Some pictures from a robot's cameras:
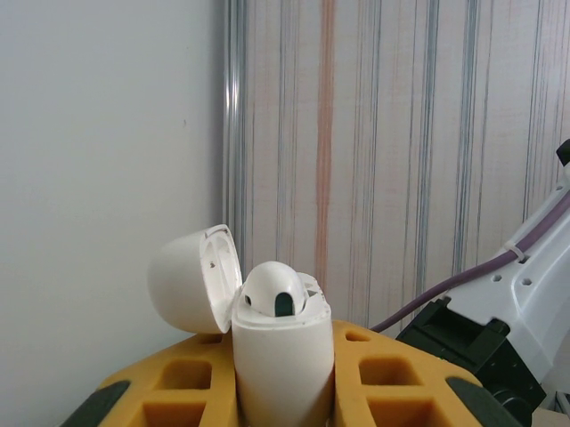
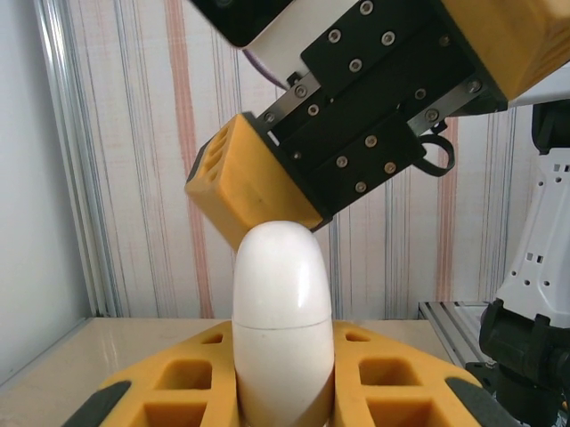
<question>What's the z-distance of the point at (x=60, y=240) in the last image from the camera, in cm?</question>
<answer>79.5</answer>
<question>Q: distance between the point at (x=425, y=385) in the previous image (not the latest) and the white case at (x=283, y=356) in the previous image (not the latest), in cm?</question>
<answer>2.6</answer>
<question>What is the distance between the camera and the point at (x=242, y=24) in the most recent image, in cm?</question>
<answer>14.7</answer>
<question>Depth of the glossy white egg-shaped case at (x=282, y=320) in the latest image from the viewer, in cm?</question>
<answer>6.4</answer>
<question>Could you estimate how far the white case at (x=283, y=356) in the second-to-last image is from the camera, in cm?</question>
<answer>6.3</answer>
